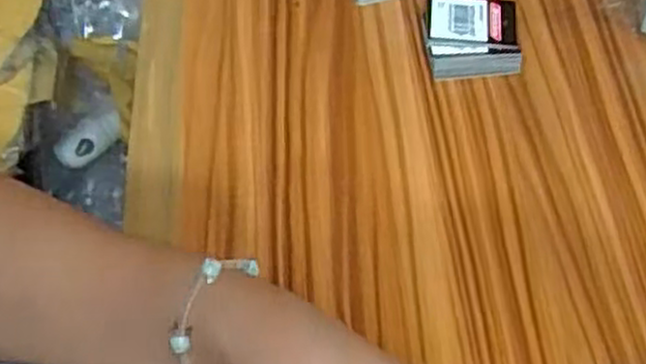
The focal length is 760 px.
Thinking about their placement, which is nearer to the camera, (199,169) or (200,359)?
(200,359)

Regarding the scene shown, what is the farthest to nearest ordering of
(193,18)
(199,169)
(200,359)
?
1. (193,18)
2. (199,169)
3. (200,359)

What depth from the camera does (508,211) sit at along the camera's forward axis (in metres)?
0.396

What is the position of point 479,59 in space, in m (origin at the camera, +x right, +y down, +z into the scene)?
(0.091, -0.071, 0.437)

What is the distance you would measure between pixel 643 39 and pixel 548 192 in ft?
0.437

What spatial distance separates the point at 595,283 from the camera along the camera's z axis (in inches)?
14.61

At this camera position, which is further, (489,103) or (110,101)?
(110,101)

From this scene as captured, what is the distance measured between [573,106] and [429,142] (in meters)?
0.091

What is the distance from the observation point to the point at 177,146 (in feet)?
1.388

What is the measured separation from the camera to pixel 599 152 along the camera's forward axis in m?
0.418

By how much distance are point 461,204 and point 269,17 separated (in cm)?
17.4

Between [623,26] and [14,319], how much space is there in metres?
0.378

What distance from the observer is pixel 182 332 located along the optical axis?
0.247 meters

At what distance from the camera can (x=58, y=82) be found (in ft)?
1.496

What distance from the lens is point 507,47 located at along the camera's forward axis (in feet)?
1.418

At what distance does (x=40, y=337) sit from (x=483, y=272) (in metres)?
0.203

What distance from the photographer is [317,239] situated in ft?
1.254

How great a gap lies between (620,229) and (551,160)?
0.054 meters

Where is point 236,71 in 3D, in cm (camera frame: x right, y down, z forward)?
(-5.0, -6.4, 45.2)

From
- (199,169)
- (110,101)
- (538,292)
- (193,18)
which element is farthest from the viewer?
(110,101)

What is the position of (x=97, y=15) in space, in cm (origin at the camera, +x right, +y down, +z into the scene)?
(-14.9, -11.0, 52.2)

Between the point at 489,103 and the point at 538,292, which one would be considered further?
the point at 489,103

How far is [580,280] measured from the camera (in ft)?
1.218
